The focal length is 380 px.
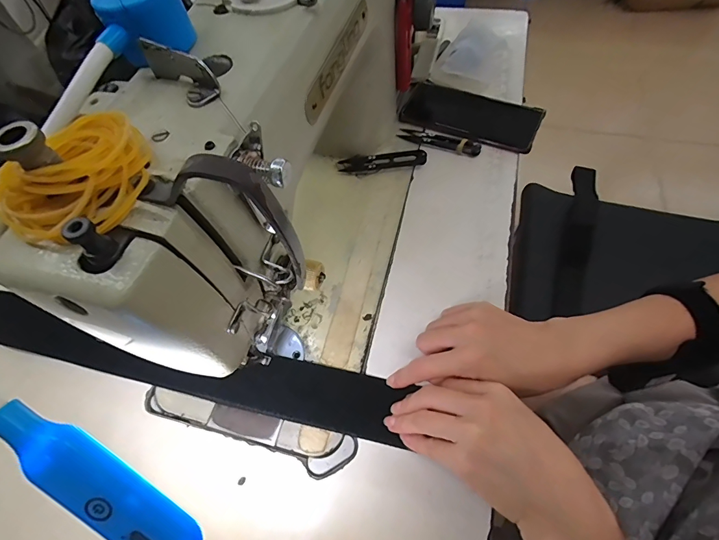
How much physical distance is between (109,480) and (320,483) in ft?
0.590

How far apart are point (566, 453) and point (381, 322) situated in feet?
0.573

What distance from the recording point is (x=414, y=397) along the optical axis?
0.961 feet

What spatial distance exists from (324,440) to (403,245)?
0.656ft

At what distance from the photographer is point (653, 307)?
1.006ft

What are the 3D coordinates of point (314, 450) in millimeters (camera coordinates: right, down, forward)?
(-36, 146, 308)

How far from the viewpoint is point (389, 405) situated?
12.50 inches

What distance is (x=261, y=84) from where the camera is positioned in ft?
0.634

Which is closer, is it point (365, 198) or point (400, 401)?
point (400, 401)

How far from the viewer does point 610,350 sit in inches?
11.55

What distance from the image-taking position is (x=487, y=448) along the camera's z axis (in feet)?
0.757

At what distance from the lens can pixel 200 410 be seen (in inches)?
13.01

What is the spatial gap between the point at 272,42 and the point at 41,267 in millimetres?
156

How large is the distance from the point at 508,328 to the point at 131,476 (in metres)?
0.257

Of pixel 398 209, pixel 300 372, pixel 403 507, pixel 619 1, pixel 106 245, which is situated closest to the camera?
pixel 106 245

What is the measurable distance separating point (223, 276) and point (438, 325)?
198 millimetres

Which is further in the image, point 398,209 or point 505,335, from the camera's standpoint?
point 398,209

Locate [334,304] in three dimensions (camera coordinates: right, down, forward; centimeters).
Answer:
(-2.4, 3.3, 37.0)

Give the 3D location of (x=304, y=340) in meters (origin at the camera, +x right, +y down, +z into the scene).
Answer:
(-0.052, 0.066, 0.355)

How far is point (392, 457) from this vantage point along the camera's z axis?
30.2 centimetres

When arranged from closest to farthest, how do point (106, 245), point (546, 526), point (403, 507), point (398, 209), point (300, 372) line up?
1. point (106, 245)
2. point (546, 526)
3. point (403, 507)
4. point (300, 372)
5. point (398, 209)

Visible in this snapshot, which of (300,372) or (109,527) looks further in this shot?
(300,372)

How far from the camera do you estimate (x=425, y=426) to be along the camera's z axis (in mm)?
266
